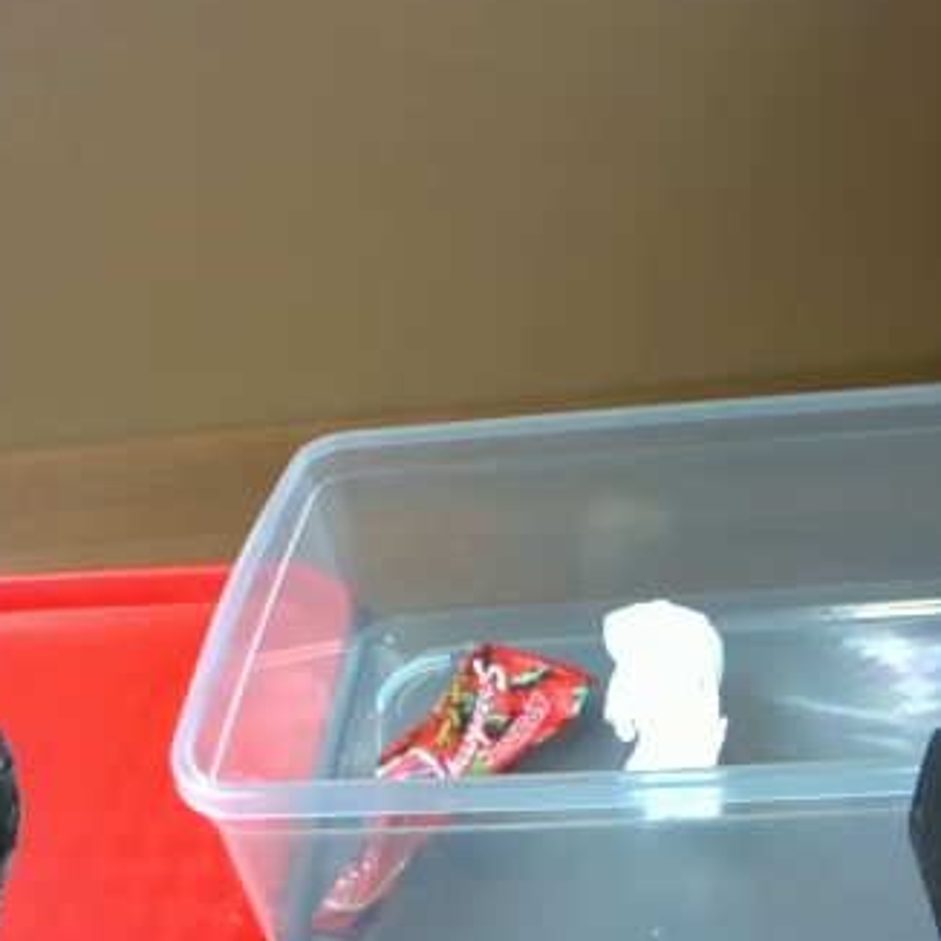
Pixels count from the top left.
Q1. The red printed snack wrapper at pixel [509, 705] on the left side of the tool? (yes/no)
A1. no

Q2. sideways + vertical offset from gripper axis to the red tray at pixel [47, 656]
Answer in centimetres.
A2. left 19.2 centimetres; down 20.0 centimetres

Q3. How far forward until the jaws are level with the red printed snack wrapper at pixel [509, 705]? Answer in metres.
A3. about 0.202 metres

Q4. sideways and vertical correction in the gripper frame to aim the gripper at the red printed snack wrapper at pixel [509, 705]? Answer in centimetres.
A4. right 1.5 centimetres; down 16.8 centimetres

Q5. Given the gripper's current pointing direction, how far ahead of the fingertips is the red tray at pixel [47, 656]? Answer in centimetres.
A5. about 26.9 centimetres

